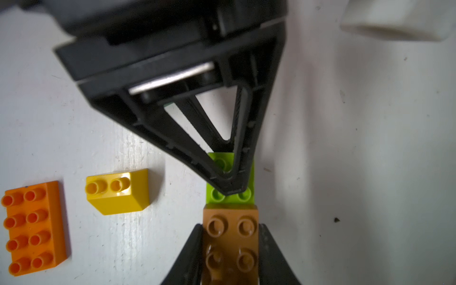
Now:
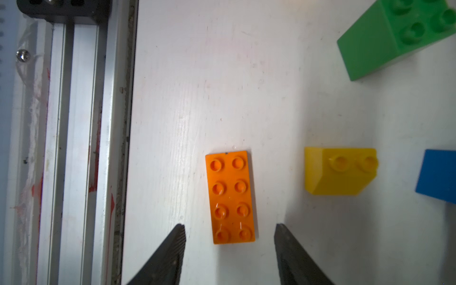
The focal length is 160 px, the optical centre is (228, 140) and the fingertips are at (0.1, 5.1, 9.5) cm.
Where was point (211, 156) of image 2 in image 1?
[10, 191]
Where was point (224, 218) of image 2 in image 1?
[16, 250]
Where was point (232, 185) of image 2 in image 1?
[26, 216]
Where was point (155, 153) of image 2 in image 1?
out of view
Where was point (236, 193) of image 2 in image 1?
[29, 224]
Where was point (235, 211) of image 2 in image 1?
[29, 241]
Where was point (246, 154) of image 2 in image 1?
[49, 185]
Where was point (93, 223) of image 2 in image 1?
out of view
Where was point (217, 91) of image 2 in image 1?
[28, 129]
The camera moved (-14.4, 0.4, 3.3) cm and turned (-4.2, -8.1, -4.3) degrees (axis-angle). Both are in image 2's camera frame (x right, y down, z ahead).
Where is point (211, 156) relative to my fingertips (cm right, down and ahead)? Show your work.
Match in image 1: (10, 191)
Lens distortion: small
Without the rotation = (10, 191) rotated by (4.2, 8.1, 4.3) degrees = (65, 159)
Disparity in x = 65 − 211 = -146 px
Pixels from centre = 65 − 228 = -163 px
Depth = (focal length × move right − pixels from centre × move ahead) / disparity = (160 × (-14.4) − (-163) × 3.3) / (-146) = (-2304 − (-537.9)) / (-146) = -1766.1 / (-146) = 12.1 cm
Right of the camera = (x − centre x) × depth / focal length = (211 − 228) × 12.1 / 160 = -1.3 cm
Down from the camera = (y − centre y) × depth / focal length = (156 − 140) × 12.1 / 160 = 1.2 cm
From the fingertips = (right, down, depth) − fingertips = (-1.3, 1.2, 12.1) − (0.1, 5.1, 9.5) = (-1.4, -3.9, 2.6) cm
Would the fingertips close on that exact spot? no
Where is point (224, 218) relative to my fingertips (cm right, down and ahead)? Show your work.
Match in image 1: (16, 250)
Lens distortion: small
Without the rotation = (16, 250) rotated by (4.2, 8.1, 4.3) degrees = (69, 207)
Disparity in x = 69 − 224 = -155 px
Pixels from centre = 69 − 228 = -159 px
Depth = (focal length × move right − pixels from centre × move ahead) / disparity = (160 × (-14.4) − (-159) × 3.3) / (-155) = (-2304 − (-524.7)) / (-155) = -1779.3 / (-155) = 11.5 cm
Right of the camera ≈ -0.3 cm
Down from the camera ≈ 5.2 cm
From the fingertips = (right, down, depth) − fingertips = (-0.3, 5.2, 11.5) − (0.1, 5.1, 9.5) = (-0.4, 0.1, 2.0) cm
Would the fingertips close on that exact spot? no
